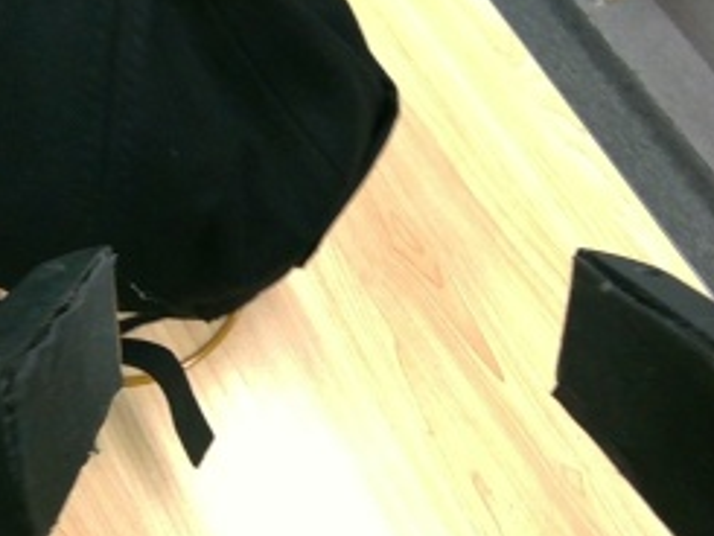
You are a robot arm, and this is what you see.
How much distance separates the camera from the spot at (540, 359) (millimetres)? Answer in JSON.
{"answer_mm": 439}
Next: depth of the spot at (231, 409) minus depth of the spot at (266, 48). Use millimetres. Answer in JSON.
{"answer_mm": 190}
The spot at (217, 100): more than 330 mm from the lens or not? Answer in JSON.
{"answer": false}
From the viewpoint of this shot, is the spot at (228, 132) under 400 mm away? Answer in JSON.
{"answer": true}
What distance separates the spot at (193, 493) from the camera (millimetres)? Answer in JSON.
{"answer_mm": 344}
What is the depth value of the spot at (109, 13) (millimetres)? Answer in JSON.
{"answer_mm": 147}
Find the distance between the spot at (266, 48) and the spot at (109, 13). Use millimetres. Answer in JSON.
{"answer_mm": 44}
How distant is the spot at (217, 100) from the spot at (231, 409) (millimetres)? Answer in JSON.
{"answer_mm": 235}
